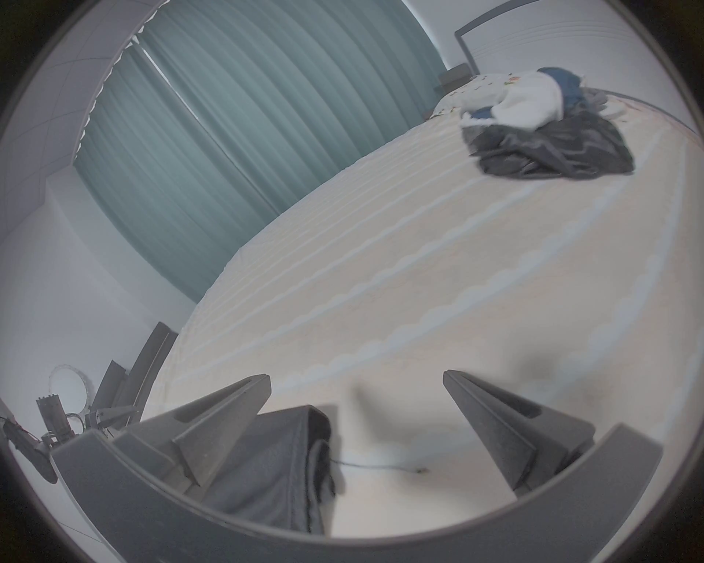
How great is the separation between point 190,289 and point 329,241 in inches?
92.78

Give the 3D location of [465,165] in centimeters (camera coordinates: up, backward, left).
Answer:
(19.5, -25.8, -19.0)

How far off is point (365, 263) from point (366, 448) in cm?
18.3

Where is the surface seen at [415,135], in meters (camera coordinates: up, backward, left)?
(0.622, -0.660, -0.271)

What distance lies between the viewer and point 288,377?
17.4 cm

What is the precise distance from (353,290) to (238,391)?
0.505 feet

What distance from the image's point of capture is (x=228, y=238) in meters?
1.51

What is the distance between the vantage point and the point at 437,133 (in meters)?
0.50

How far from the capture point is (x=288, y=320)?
243 millimetres

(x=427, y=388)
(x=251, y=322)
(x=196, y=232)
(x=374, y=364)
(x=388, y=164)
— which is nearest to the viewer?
(x=427, y=388)

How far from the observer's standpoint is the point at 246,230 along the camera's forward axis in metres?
1.49

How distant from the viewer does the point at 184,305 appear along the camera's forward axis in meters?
1.79

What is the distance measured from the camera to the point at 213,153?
1.05 meters

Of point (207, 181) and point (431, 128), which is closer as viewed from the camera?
point (431, 128)

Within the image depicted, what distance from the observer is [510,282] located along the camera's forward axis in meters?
0.11

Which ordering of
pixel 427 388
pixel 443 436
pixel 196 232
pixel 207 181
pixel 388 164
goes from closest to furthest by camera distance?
pixel 443 436 < pixel 427 388 < pixel 388 164 < pixel 207 181 < pixel 196 232

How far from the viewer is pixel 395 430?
96 millimetres

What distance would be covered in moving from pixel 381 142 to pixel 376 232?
4.280 ft

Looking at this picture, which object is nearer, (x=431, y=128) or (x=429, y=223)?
(x=429, y=223)

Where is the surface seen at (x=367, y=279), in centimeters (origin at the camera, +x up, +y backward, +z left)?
(0.3, -20.7, -1.8)

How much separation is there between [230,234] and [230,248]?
149 millimetres

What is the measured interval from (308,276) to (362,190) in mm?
289

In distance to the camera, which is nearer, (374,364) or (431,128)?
(374,364)
